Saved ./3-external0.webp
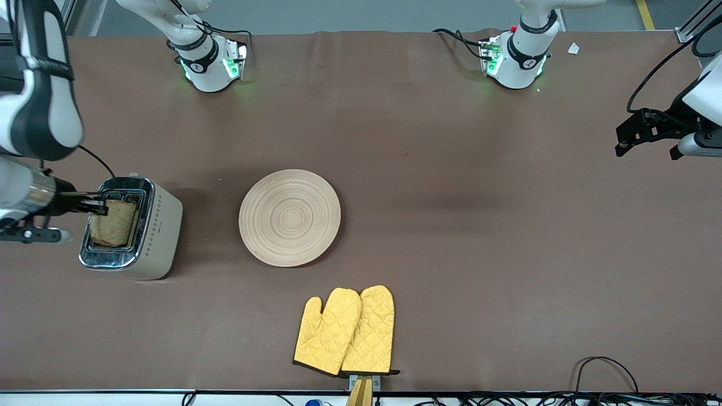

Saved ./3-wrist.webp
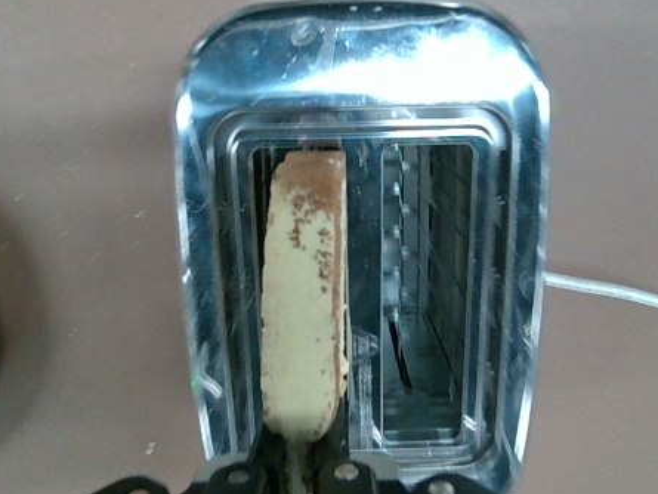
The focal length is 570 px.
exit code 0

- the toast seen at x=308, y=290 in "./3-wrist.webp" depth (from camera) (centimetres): 13
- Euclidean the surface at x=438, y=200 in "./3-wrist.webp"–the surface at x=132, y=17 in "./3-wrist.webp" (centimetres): 24
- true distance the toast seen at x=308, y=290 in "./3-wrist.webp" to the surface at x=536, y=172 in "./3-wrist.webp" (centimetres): 13
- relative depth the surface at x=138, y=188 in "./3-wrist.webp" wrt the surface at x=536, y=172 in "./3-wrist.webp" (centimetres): 19
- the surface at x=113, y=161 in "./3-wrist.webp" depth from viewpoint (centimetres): 40
